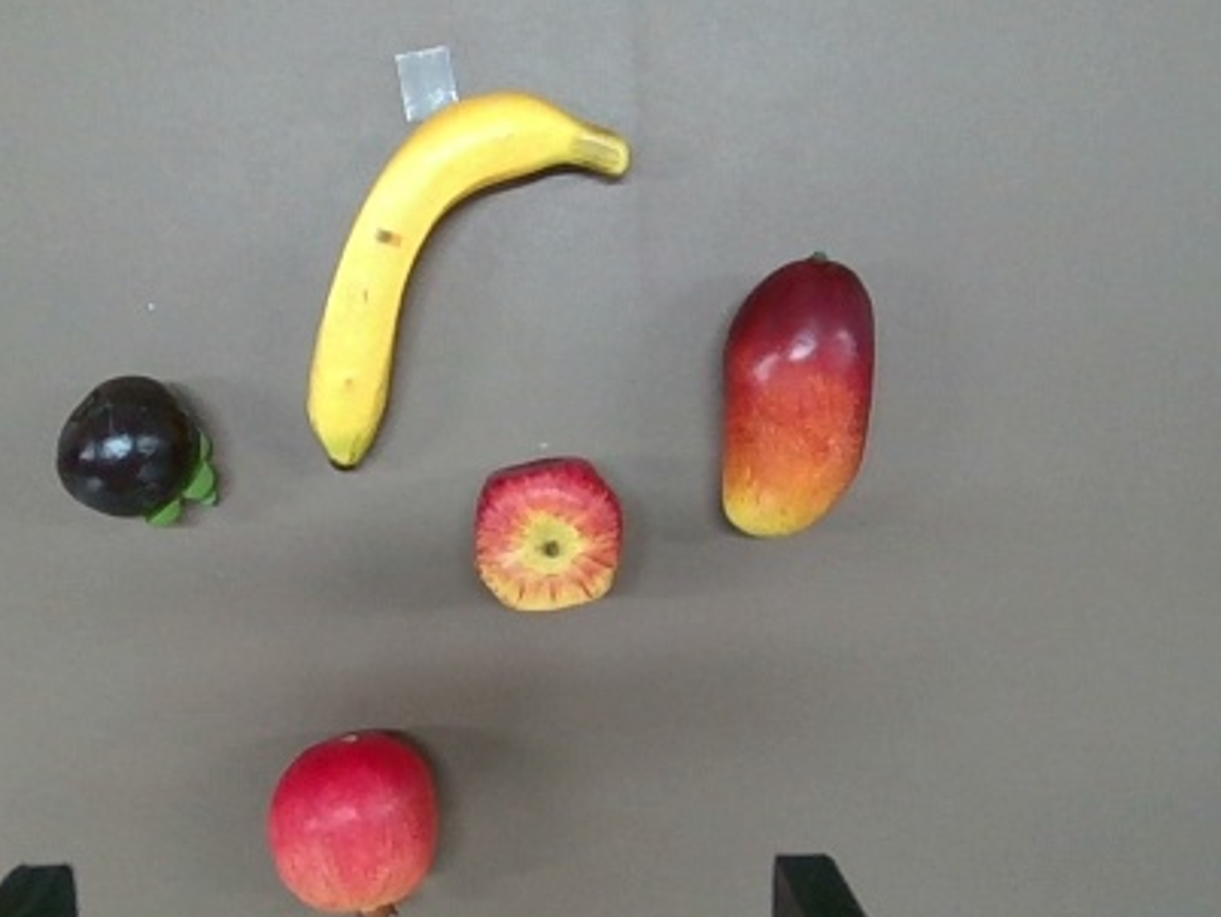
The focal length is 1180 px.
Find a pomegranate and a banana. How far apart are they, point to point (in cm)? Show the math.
Pomegranate: pixel (353, 809), depth ≈ 51.4 cm
Banana: pixel (481, 141), depth ≈ 49.6 cm
Gap across the image ≈ 29.3 cm
Depth gap = 51.4 − 49.6 = 1.8 cm
Straight-line distance = √(gap across the image² + depth gap²) = √(29.3² + 1.8²) = 29.4 cm
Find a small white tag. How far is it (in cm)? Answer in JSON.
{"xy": [426, 80], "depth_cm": 52.6}
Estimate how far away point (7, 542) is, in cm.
56.4
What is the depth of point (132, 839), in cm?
58.4
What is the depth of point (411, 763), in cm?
54.2
